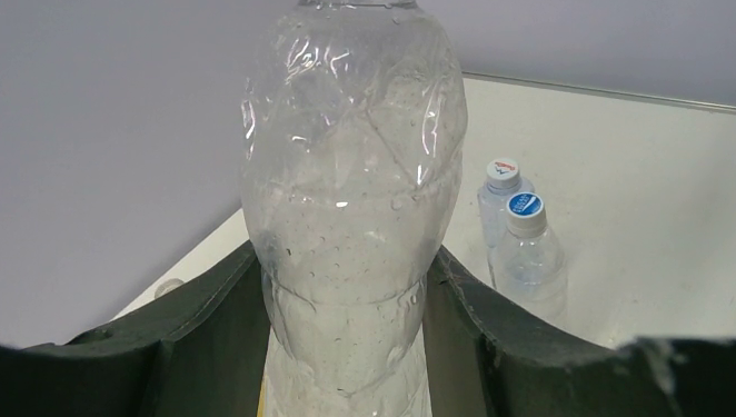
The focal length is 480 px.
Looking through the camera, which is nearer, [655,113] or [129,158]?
[129,158]

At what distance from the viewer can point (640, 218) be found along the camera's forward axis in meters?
0.60

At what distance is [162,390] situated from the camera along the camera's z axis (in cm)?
6.6

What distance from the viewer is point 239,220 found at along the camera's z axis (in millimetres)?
820

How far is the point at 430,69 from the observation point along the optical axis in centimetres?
10.0

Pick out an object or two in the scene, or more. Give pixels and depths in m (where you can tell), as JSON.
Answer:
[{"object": "clear bottle", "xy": [351, 175]}, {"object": "blue-topped cap", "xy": [525, 206], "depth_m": 0.381}]

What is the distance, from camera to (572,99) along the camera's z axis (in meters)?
0.82

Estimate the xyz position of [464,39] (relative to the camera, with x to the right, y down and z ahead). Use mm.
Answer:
(202, -356, 1001)

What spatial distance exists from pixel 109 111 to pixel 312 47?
0.66 meters

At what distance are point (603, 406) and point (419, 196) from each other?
6.6cm

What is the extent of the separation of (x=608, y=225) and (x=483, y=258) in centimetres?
16.3

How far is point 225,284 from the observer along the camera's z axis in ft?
0.34

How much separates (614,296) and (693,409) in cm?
57.2

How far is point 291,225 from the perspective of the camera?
0.10 meters

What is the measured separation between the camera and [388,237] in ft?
0.34

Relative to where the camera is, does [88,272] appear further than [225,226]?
No

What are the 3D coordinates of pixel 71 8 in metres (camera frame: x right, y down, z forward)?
(-0.366, -0.247, 0.577)

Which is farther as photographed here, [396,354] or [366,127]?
[396,354]
